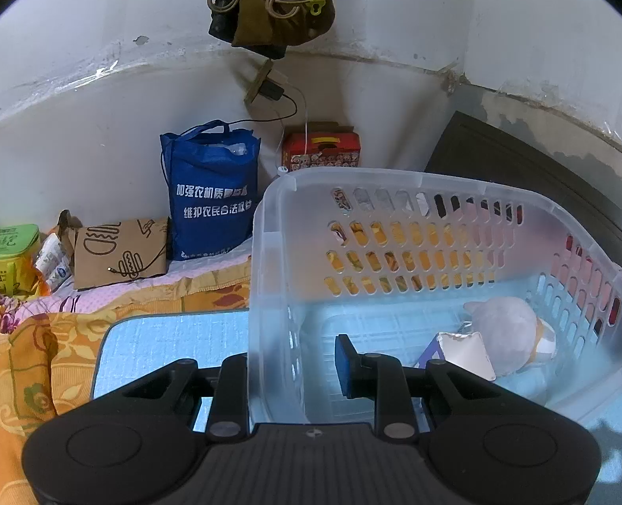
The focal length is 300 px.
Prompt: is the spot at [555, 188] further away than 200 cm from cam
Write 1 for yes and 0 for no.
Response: 0

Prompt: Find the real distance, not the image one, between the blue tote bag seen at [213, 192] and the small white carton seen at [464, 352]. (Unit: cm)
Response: 66.4

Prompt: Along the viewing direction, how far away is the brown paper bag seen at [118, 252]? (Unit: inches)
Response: 27.6

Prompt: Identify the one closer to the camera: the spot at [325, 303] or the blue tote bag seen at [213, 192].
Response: spot at [325, 303]

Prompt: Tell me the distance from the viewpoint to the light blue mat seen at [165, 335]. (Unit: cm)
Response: 22.6

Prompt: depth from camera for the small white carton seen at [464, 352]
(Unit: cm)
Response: 17.0

